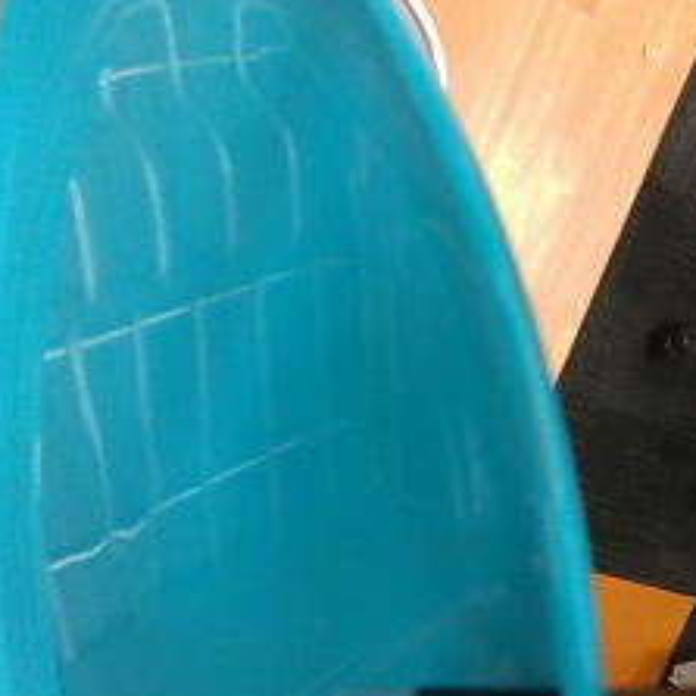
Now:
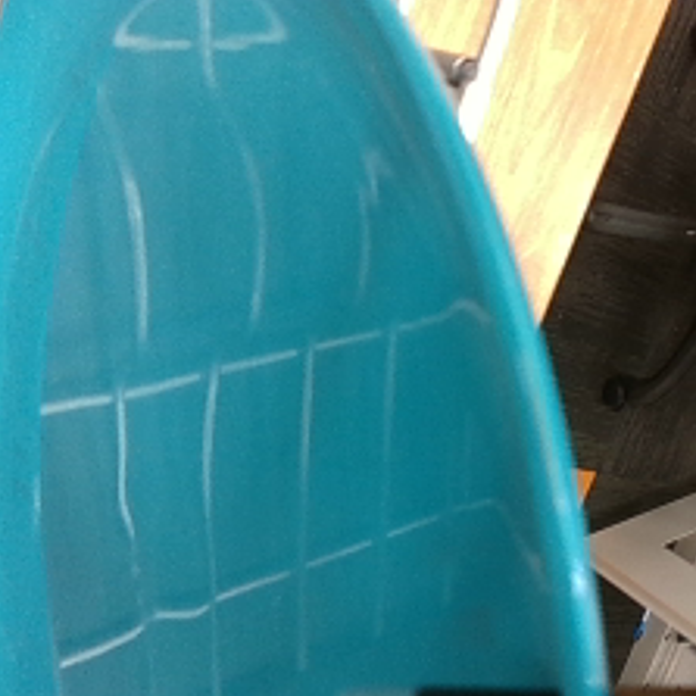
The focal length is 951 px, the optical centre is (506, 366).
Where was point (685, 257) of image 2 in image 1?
out of view
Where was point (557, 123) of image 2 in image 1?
[557, 236]
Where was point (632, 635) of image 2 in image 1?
out of view
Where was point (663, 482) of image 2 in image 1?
out of view
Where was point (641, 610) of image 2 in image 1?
out of view
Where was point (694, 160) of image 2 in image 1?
out of view
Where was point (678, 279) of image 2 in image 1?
out of view
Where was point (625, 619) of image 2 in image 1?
out of view
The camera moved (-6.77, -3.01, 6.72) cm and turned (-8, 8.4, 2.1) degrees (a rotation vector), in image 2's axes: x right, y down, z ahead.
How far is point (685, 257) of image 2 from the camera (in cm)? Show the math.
Match in image 1: out of view, so can't triangulate
Depth by eye: about 163.0 cm
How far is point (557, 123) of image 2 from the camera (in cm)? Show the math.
Match in image 1: (557, 236)
Lens distortion: small
With the camera's turn undone = (557, 236) rotated by (8, -8.4, -2.1) degrees = (409, 97)
Parallax in x = 409 - 557 = -148 px
Pixels from centre = 409 - 506 = -97 px
Depth = (focal length * move right - pixels from centre * move ahead) / parallax = (951 * (-6.77) - (-97) * 6.72) / (-148) = (-6438.27 - (-651.84)) / (-148) = -5786.43 / (-148) = 39.1 cm
